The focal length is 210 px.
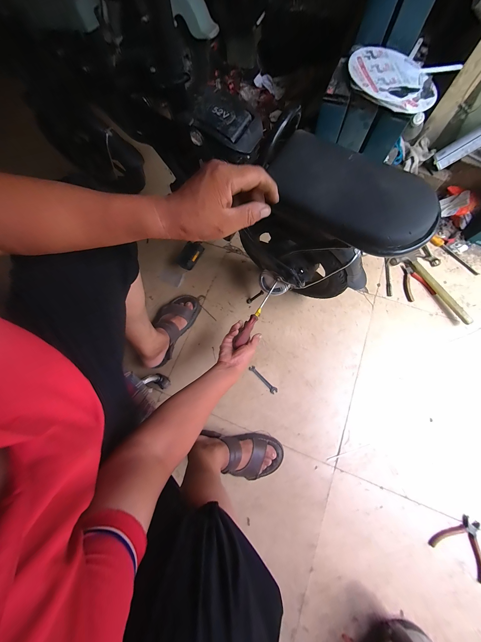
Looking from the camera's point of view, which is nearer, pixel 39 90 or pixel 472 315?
pixel 39 90

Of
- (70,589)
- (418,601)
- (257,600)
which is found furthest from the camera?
(418,601)

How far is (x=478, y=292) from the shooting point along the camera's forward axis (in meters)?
0.783

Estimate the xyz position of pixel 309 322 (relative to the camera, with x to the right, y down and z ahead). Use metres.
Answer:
(0.253, 0.006, 0.779)

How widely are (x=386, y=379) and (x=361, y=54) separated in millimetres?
980

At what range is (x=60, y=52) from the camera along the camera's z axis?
93.4cm

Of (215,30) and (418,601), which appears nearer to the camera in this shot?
(418,601)

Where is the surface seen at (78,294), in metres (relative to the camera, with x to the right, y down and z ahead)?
(-0.288, -0.047, 0.381)

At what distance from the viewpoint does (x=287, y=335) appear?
767mm

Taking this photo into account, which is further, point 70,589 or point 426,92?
point 426,92

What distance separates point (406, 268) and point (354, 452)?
68.0cm

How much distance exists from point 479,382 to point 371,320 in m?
0.370

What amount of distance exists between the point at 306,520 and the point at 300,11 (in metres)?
1.972

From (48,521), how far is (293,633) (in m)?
0.813

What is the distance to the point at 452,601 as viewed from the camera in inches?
22.34

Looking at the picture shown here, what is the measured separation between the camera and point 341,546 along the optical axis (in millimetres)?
601

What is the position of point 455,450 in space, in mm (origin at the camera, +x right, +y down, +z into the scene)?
(647, 390, 644)

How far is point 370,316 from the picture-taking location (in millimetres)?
774

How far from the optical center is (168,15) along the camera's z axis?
73.7 centimetres

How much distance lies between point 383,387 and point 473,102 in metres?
0.936

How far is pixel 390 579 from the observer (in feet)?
1.897

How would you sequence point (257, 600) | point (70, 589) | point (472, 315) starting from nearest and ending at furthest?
point (70, 589), point (257, 600), point (472, 315)

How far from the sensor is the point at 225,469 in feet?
1.918
